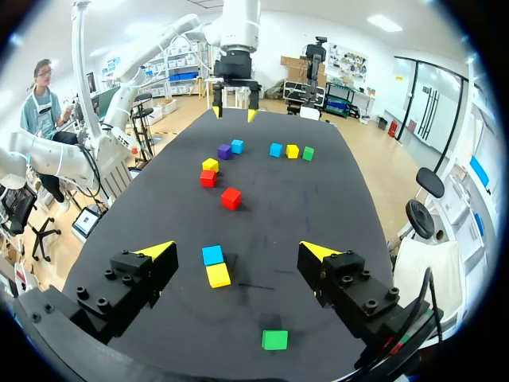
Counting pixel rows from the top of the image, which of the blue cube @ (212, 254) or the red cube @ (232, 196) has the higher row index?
the blue cube
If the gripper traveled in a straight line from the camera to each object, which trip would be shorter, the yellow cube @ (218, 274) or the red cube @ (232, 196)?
the yellow cube
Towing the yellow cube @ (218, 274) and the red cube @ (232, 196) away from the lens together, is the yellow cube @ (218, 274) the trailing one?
yes
